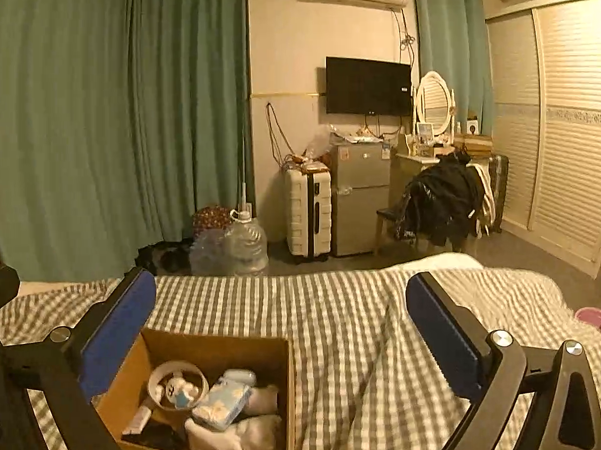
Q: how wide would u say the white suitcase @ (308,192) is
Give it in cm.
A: 29.7 cm
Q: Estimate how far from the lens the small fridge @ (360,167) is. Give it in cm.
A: 200.4 cm
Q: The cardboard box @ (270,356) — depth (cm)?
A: 37.0 cm
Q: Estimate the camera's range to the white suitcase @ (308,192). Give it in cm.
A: 194.5 cm
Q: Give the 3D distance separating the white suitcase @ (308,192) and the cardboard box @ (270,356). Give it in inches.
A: 62.9 in
